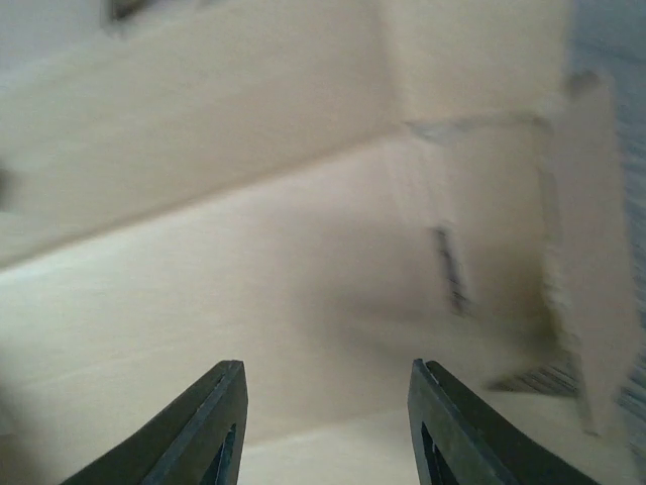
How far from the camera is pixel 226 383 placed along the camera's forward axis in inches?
3.13

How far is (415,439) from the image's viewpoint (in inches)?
3.39

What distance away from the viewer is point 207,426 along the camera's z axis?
0.215 feet

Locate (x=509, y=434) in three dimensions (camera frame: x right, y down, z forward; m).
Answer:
(0.029, 0.030, 0.061)

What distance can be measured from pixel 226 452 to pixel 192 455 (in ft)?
0.080

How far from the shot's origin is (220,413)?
0.072 m

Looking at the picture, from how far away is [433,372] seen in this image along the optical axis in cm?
8.3

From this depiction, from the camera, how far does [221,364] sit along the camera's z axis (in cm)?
9.0

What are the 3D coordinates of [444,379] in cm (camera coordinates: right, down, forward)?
(2.5, 2.8, 8.1)

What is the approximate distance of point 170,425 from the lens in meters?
0.063

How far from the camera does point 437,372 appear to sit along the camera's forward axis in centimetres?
8.4

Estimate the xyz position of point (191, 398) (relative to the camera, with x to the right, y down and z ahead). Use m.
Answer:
(-0.024, 0.029, 0.073)

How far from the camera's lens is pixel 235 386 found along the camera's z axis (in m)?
0.083
